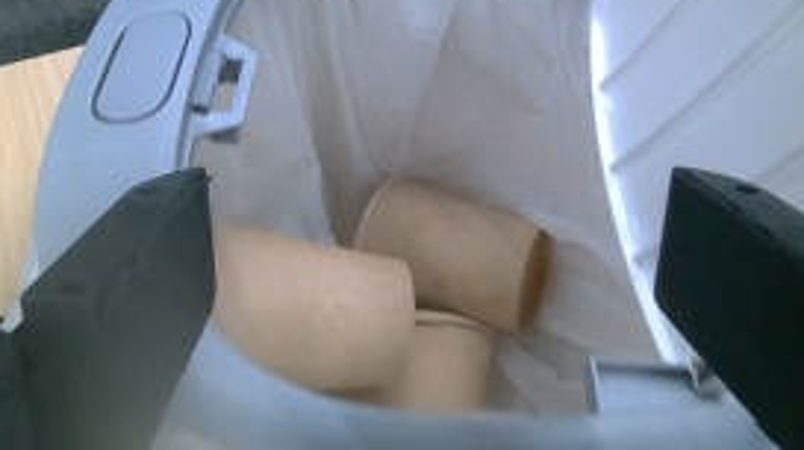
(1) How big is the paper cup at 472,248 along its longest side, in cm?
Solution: ~9.3 centimetres.
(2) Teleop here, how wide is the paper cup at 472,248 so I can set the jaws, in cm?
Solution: ~5.5 centimetres.
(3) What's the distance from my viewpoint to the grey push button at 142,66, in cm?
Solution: ~17.2 centimetres.
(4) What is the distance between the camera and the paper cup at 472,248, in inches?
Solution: ~11.9 inches.
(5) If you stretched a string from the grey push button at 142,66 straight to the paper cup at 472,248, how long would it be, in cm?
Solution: ~18.1 centimetres.
